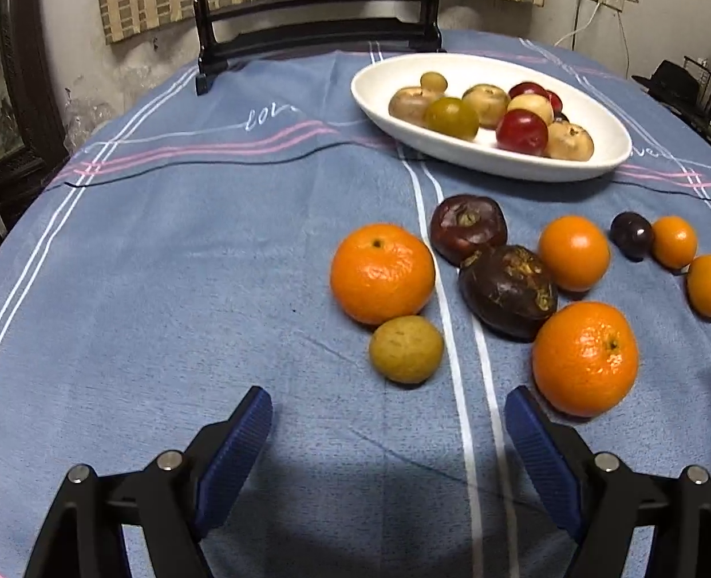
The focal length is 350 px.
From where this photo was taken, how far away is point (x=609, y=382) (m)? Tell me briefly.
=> Somewhere near 0.097 m.
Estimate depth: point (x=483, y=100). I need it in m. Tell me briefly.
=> Roughly 0.247 m.
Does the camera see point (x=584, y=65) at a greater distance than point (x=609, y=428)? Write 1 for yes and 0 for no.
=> 1
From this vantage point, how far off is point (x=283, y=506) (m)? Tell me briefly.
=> About 0.107 m from the camera.
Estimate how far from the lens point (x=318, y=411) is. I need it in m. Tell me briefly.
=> I'd say 0.131 m.
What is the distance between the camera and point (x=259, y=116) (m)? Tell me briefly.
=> Approximately 0.293 m.
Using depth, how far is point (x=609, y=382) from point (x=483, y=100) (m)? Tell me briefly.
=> The distance is about 0.242 m.
